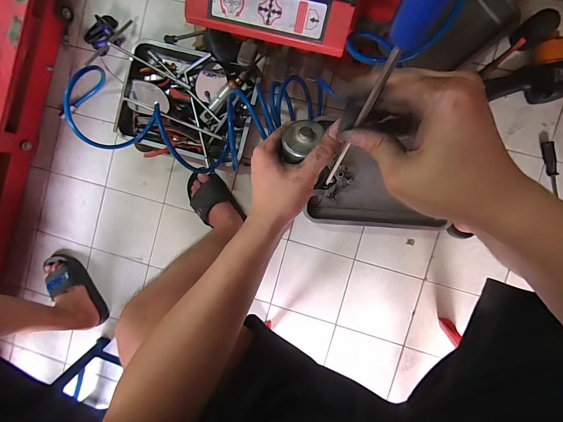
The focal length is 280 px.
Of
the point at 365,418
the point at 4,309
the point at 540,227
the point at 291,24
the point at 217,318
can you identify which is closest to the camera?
the point at 540,227

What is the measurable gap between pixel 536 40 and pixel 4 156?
4.800 feet

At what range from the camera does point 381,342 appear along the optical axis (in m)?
0.81

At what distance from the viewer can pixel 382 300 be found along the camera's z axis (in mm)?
813

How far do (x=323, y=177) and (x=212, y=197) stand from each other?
546mm

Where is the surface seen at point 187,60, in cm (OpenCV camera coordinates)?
(-28.8, -46.4, 85.5)

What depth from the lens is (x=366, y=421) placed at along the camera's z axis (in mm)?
336

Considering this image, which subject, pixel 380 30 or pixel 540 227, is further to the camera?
pixel 380 30

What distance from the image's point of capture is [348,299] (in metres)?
0.82

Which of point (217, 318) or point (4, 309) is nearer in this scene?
point (217, 318)

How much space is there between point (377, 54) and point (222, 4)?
1.359 feet

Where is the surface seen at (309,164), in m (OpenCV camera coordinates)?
(0.027, -0.045, 0.271)

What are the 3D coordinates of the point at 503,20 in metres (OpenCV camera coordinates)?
(0.580, -0.497, 0.726)

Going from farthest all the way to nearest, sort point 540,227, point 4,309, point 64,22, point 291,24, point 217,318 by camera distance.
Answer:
1. point 64,22
2. point 4,309
3. point 291,24
4. point 217,318
5. point 540,227

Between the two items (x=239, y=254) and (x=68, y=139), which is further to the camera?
(x=68, y=139)

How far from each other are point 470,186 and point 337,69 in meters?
0.70

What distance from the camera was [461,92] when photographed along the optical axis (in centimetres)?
15.7

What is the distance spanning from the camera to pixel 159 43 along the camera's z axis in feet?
2.65

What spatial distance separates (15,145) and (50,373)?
2.429 ft

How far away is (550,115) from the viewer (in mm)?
738

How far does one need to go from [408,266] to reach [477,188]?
704mm

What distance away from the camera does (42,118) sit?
89.3 centimetres

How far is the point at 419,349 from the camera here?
801mm
